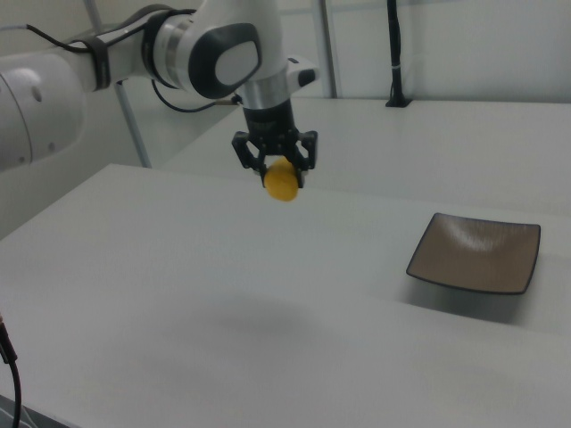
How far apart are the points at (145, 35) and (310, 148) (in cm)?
29.5
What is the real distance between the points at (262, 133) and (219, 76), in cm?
16.5
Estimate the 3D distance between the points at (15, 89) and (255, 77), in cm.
33.0
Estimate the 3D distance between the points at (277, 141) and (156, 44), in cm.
24.7
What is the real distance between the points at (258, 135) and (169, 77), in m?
0.175
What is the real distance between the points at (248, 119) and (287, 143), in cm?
7.7
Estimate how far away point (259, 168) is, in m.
0.906
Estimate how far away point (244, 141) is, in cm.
88.3
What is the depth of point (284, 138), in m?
0.853
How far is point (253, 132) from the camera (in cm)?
83.0
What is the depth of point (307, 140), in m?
0.844
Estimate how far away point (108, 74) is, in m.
0.691
